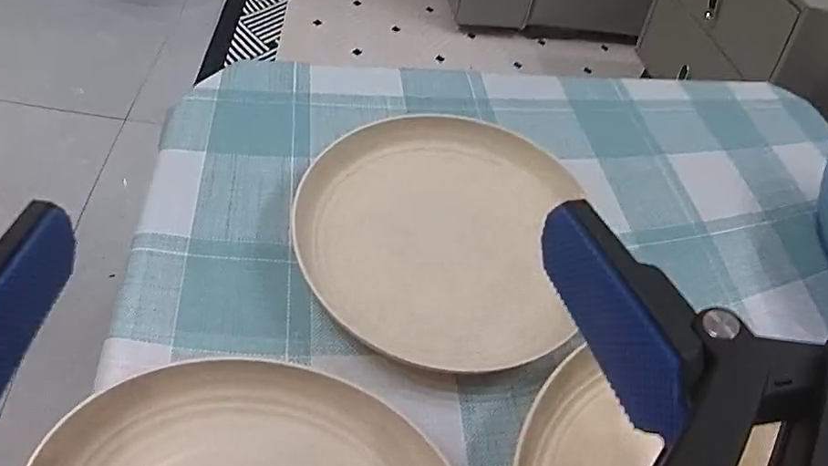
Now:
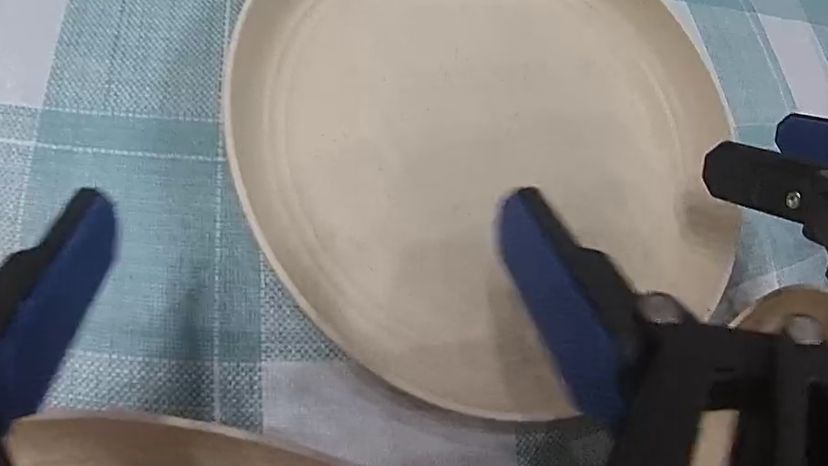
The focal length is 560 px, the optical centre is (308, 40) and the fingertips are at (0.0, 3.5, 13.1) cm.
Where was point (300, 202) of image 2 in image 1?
[340, 281]
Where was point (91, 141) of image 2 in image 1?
[219, 253]
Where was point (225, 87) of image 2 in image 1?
[292, 226]
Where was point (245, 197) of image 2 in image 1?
[309, 279]
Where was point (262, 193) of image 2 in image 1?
[317, 277]
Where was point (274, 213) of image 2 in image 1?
[326, 286]
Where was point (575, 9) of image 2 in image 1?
[499, 174]
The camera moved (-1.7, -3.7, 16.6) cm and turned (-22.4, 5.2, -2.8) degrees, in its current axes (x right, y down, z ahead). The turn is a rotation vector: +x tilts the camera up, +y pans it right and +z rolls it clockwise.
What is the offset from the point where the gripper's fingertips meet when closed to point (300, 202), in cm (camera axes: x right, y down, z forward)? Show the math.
In image 1: (340, 281)
Lens distortion: too large to triangulate
Depth by eye ~ 16.5 cm
Right of the camera = (x - centre x) * depth / focal length = (300 - 308) * 16.5 / 560 = -0.2 cm
Down from the camera = (y - centre y) * depth / focal length = (202 - 40) * 16.5 / 560 = 4.8 cm
Offset = (right, down, depth) - fingertips = (-0.2, 4.8, 16.5) - (0.0, 3.5, 13.1) = (-0.2, 1.3, 3.4) cm
Between the fingers? no
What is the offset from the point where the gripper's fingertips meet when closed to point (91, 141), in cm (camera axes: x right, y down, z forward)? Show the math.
In image 1: (219, 253)
Lens distortion: too large to triangulate
Depth by eye ~ 16.8 cm
Right of the camera ~ -6.9 cm
Down from the camera ~ 3.2 cm
Offset = (right, down, depth) - fingertips = (-6.9, 3.2, 16.8) - (0.0, 3.5, 13.1) = (-6.9, -0.3, 3.7) cm
Between the fingers? no
